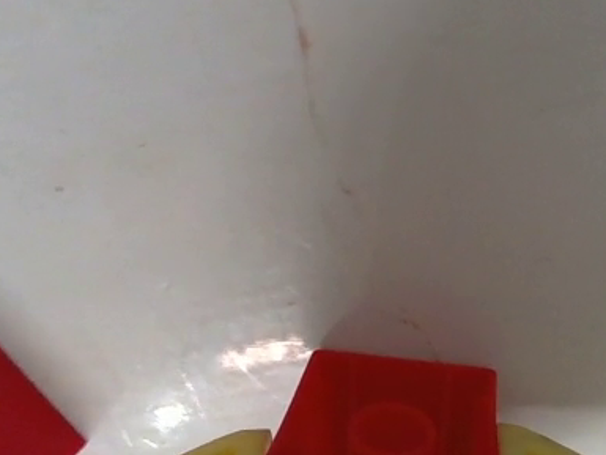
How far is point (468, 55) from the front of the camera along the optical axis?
8.6 cm

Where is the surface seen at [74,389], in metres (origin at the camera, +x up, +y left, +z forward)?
(-0.033, 0.045, 0.128)

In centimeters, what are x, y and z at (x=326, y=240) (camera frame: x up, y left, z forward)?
(-0.2, -0.4, 10.2)

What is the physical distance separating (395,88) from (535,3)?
2.2cm

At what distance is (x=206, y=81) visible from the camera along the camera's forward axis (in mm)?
99

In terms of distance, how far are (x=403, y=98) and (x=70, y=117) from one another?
5.6cm

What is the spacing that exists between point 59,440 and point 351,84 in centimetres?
9.2

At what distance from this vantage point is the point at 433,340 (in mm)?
102

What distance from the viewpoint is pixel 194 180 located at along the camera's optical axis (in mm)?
105

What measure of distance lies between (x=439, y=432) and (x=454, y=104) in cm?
4.8

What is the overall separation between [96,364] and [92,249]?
25 millimetres

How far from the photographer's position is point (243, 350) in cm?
11.4

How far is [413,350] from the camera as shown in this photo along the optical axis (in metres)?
0.104

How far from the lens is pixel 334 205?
0.099 meters

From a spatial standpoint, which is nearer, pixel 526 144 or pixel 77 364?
pixel 526 144

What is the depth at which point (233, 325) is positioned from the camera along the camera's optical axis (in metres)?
0.112

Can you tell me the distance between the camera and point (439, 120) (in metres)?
0.090

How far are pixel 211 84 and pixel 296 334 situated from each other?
1.74 inches

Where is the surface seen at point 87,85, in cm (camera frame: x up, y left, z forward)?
(2.3, 3.4, 10.5)

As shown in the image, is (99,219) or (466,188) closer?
(466,188)
